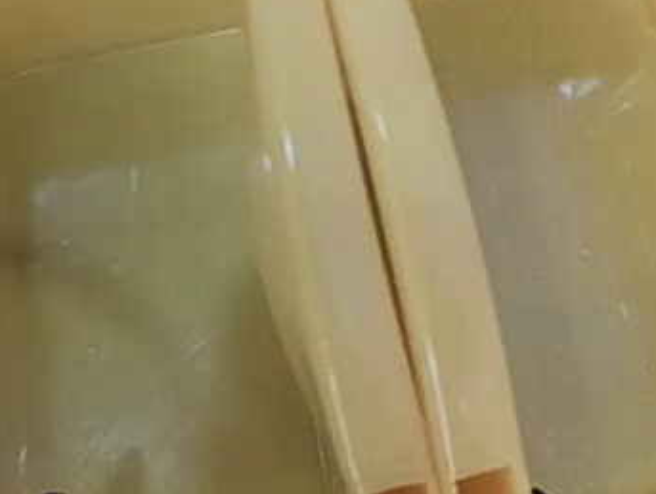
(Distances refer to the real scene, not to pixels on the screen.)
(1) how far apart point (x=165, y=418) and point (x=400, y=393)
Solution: 87 millimeters
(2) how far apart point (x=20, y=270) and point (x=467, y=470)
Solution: 124 millimeters
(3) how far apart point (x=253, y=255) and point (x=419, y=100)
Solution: 81 millimeters
